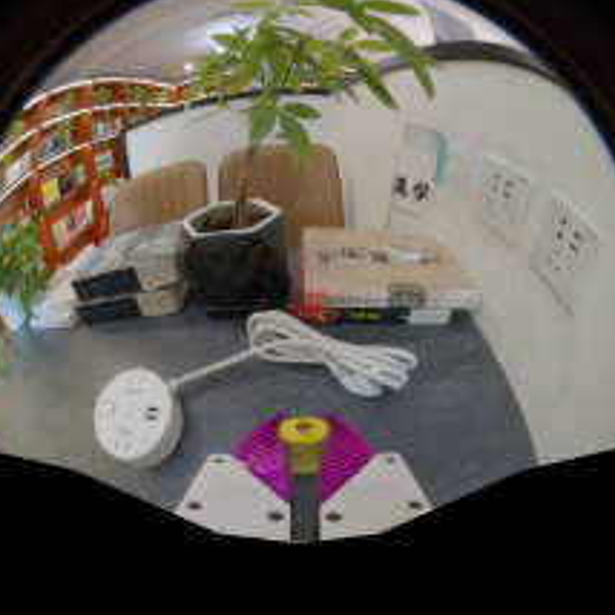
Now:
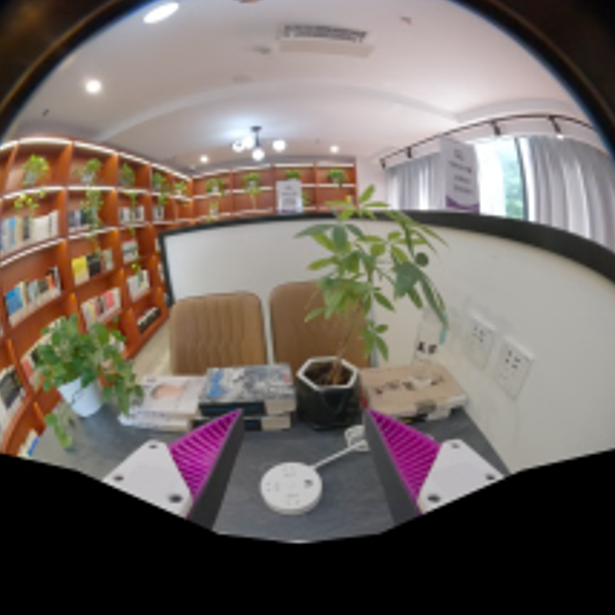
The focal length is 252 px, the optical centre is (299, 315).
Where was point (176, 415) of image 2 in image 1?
[63, 304]
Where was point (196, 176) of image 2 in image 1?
[181, 84]
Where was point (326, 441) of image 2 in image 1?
[220, 336]
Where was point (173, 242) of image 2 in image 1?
[134, 136]
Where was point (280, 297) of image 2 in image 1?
[231, 163]
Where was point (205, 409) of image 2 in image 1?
[78, 289]
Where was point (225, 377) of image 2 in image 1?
[113, 245]
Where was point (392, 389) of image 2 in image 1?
[349, 258]
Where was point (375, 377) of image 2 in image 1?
[323, 239]
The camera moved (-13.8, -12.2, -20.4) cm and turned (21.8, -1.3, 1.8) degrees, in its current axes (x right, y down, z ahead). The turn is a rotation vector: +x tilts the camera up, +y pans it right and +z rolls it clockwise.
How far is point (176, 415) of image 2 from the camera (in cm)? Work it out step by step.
In image 1: (63, 304)
Lens distortion: too large to triangulate
Depth by eye ≈ 48.5 cm
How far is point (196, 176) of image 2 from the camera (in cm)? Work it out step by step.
In image 1: (181, 84)
Lens distortion: too large to triangulate
Depth by eye ≈ 404.3 cm
